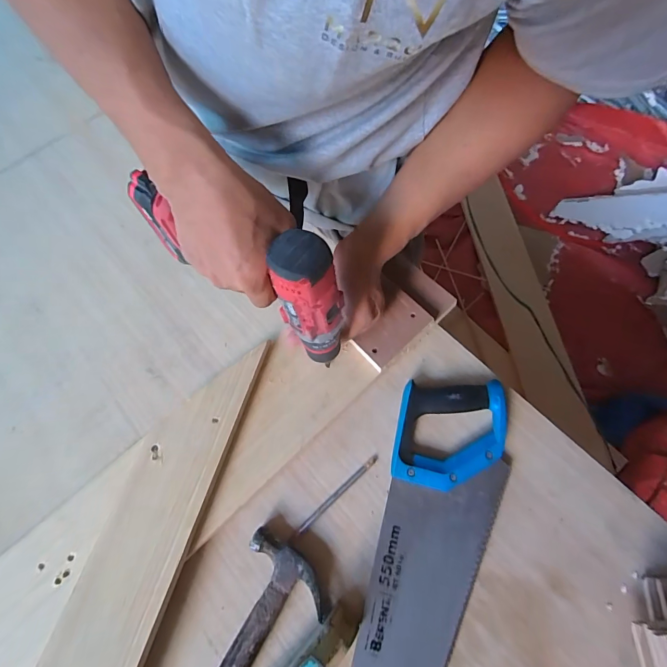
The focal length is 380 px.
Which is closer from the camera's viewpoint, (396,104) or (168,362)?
(396,104)

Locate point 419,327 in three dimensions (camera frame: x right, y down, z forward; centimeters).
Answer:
(11.5, -0.8, 50.2)

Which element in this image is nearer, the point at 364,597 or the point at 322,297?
the point at 322,297

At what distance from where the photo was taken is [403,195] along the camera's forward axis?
1.320ft

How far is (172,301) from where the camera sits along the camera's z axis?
1.901ft

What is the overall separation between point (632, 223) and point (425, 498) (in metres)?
1.465

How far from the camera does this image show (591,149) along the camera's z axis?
164.5 cm

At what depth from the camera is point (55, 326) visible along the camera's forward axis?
0.578 m

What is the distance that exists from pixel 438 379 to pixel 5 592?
0.559 metres

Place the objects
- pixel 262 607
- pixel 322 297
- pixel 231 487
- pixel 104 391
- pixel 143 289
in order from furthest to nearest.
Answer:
pixel 143 289 → pixel 104 391 → pixel 231 487 → pixel 262 607 → pixel 322 297

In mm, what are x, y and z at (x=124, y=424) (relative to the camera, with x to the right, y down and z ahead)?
(-280, 121, 502)

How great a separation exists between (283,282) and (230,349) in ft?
0.880

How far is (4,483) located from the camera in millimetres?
475

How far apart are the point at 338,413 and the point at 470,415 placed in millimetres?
171

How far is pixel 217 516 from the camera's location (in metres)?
0.437

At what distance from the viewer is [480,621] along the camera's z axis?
1.306ft

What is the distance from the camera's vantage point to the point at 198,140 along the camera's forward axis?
274 millimetres

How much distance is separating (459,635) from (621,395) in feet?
3.698

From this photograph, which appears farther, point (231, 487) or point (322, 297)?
point (231, 487)

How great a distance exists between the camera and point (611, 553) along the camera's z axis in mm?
414

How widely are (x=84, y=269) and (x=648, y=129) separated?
209.8 cm

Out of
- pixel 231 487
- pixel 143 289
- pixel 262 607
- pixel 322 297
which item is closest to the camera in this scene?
pixel 322 297

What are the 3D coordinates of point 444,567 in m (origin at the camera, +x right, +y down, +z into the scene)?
(0.123, 0.259, 0.416)
